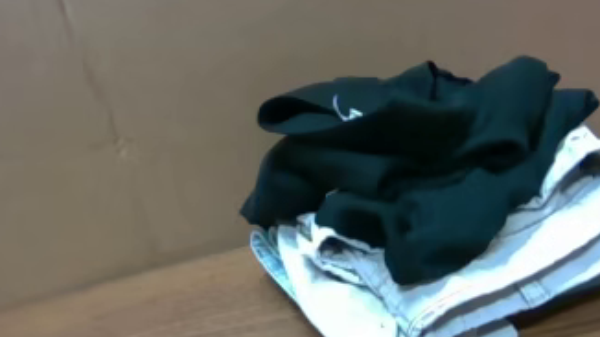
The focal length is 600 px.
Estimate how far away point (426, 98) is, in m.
0.429
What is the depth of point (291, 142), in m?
0.427
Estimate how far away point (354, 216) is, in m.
0.378
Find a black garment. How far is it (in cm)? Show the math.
Pixel: (433, 161)
Edge pixels: (256, 182), (548, 165)
Apparent size = √((548 − 256)² + (182 − 165)²) = 292 px
True size ≈ 20.6 cm
Distance = focal length × true size / apparent size = 600 × 20.6 / 292 = 42.3 cm
